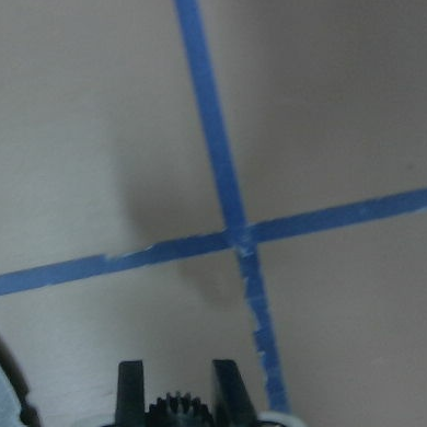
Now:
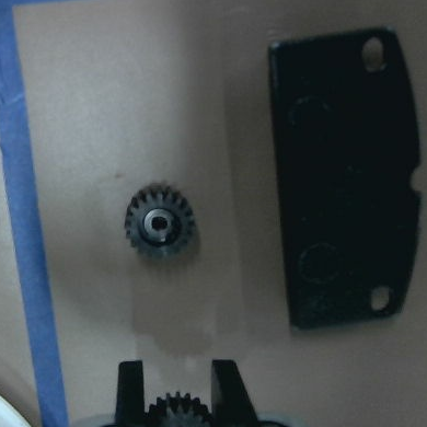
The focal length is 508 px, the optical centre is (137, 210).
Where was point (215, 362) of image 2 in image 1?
on the gripper
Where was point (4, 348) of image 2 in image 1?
out of view
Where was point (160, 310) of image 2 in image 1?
out of view
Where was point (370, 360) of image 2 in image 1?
out of view
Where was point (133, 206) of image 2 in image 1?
out of view
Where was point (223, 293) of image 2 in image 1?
out of view
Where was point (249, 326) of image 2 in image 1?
out of view
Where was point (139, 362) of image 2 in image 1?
on the gripper
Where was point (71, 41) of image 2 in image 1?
out of view
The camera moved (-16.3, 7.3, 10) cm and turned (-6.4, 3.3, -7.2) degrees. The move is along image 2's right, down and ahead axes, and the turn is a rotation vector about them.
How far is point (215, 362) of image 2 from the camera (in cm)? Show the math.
In image 1: it moves with the camera, so can't triangulate
Depth by eye ~ 15.7 cm
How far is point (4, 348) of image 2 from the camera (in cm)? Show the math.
In image 1: out of view, so can't triangulate
Depth by eye ~ 17.9 cm
